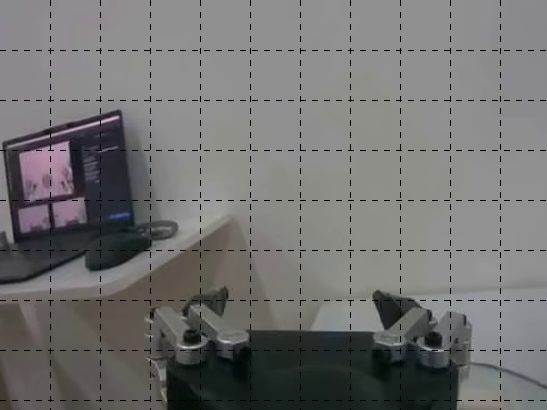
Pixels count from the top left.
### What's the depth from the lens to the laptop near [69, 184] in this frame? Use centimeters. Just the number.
84.4

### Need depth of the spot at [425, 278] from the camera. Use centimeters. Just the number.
66.7

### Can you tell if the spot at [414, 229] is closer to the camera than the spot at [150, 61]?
yes

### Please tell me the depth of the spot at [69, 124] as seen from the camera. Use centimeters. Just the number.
84.1

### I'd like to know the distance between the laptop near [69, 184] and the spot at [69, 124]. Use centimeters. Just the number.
13.5

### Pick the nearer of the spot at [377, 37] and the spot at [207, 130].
spot at [377, 37]

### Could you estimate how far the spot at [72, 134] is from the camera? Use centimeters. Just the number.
83.8

